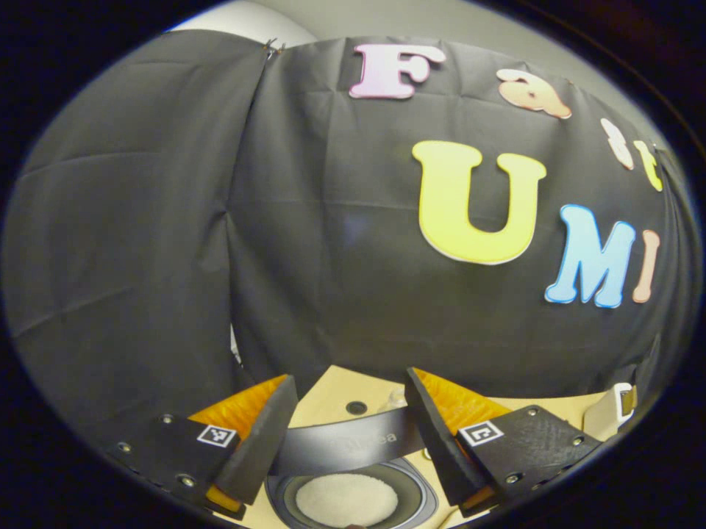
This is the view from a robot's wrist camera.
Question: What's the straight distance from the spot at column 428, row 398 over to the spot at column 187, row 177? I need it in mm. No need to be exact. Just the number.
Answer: 747

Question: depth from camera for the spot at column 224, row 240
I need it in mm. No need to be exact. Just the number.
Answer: 666

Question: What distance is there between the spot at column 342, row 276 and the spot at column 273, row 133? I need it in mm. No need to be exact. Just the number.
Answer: 553

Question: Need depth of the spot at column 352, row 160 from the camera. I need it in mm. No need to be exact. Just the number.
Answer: 572

